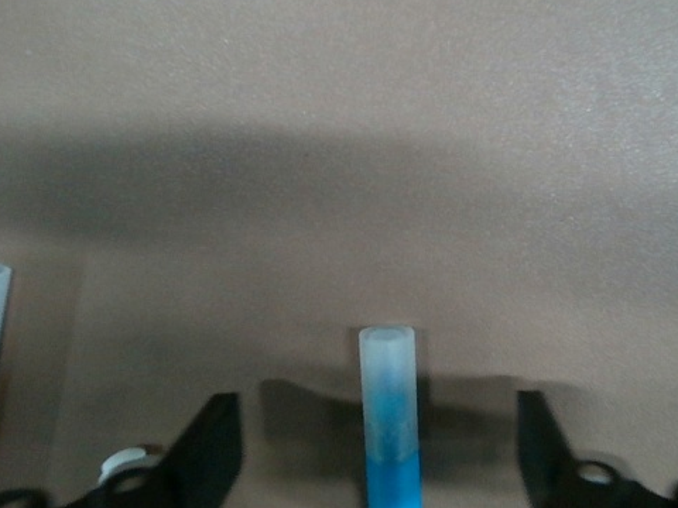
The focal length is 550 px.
depth at the blue marker ... 6 inches
